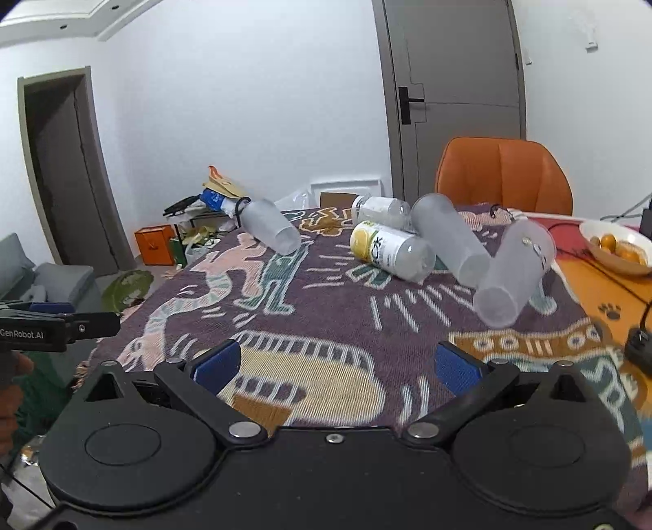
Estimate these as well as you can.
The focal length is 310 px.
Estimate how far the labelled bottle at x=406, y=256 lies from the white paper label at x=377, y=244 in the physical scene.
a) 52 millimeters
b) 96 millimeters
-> a
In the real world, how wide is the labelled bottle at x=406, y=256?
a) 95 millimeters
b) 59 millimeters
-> b
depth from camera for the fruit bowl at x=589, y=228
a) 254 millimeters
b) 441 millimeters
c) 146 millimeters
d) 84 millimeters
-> b
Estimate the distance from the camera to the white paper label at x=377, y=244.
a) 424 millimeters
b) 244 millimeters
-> a
